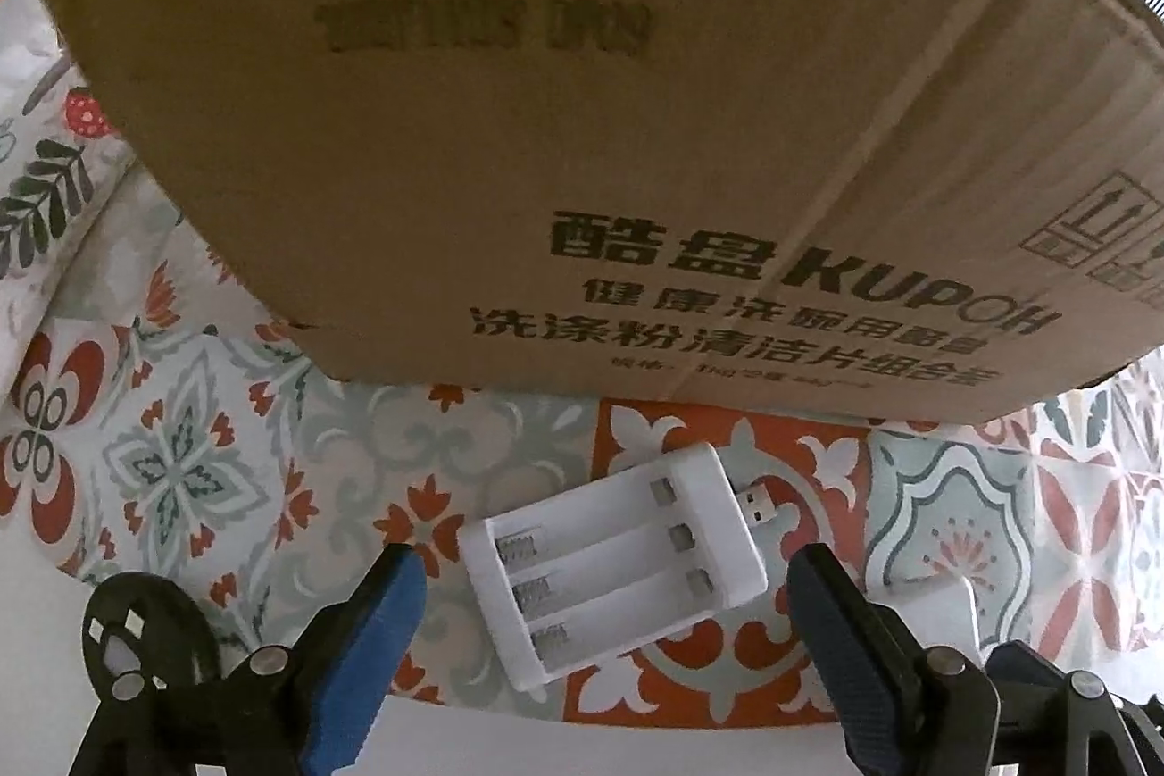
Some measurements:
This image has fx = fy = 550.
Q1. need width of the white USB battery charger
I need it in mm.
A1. about 47 millimeters

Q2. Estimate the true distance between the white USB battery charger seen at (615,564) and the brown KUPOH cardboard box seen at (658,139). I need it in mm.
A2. about 115 millimeters

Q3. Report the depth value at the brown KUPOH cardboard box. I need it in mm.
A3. about 58 millimeters

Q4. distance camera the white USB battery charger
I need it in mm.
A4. about 145 millimeters

